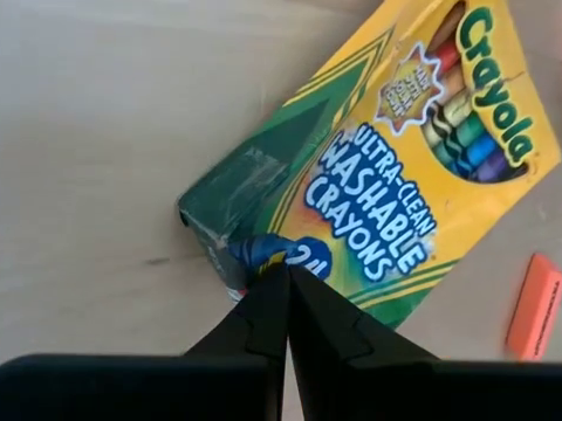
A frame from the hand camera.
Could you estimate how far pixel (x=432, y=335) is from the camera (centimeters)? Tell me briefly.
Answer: Pixel (x=432, y=335) sits 15.0 cm from the camera.
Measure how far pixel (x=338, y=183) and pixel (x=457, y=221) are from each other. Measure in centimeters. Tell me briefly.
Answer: The vector from pixel (x=338, y=183) to pixel (x=457, y=221) has a length of 4.4 cm.
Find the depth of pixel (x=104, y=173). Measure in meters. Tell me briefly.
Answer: From where the picture was taken, pixel (x=104, y=173) is about 0.080 m away.
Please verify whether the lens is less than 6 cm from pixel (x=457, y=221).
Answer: No.
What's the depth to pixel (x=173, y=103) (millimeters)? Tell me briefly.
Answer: Pixel (x=173, y=103) appears at a camera distance of 85 mm.
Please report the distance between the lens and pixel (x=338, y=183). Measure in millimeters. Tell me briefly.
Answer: Seen from the camera, pixel (x=338, y=183) lies at a depth of 109 mm.
